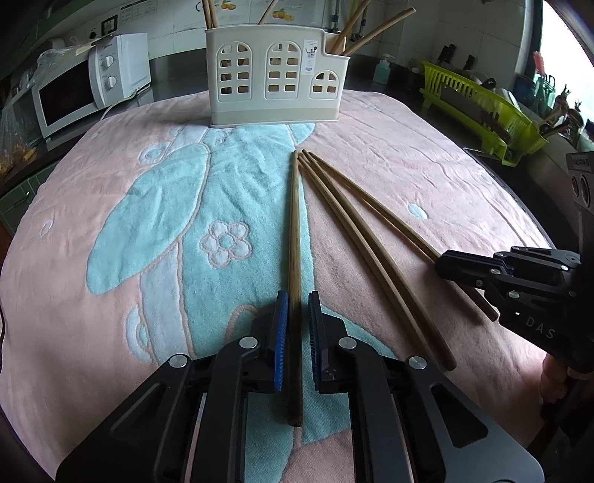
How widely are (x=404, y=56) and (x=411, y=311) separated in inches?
47.31

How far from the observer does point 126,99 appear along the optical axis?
46.1cm

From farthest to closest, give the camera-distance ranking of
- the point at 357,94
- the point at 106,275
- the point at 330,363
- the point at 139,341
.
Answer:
1. the point at 357,94
2. the point at 106,275
3. the point at 139,341
4. the point at 330,363

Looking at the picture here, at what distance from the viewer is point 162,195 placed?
0.585ft

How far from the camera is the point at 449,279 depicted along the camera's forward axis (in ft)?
0.468

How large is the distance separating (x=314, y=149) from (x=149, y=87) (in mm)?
881

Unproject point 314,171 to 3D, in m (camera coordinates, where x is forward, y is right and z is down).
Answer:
(0.216, 0.015, -0.067)

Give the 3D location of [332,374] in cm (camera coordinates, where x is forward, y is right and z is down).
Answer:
(6.8, 1.1, 4.6)

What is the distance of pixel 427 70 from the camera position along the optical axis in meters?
0.562

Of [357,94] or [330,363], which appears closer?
[330,363]

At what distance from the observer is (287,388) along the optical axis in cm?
9.9

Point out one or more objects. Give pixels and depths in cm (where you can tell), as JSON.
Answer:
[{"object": "cream utensil holder", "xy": [277, 80], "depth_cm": 24.5}, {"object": "microwave", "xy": [74, 93]}, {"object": "pink towel", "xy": [408, 178], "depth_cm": 23.6}]

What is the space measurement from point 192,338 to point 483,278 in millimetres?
183

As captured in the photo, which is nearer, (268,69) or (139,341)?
(139,341)

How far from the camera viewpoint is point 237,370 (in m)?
0.064

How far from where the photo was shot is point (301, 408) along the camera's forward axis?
0.303ft

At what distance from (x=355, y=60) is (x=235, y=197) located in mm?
1158

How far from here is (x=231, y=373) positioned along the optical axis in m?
0.063
